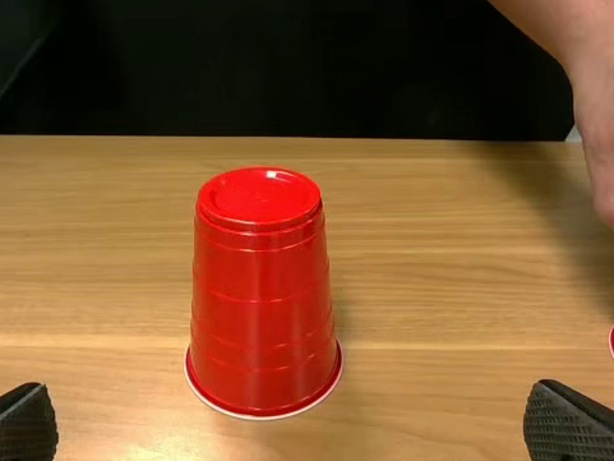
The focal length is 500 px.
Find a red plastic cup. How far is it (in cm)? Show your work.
Pixel: (264, 360)
Edge pixels: (263, 167), (263, 418)
Apparent size = 418 - 167 = 251 px
Real size ≈ 13.7 cm
Depth = focal length * real size / apparent size = 500 * 13.7 / 251 = 27.3 cm
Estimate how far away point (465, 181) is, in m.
0.518
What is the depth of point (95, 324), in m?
0.332
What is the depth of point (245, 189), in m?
0.259
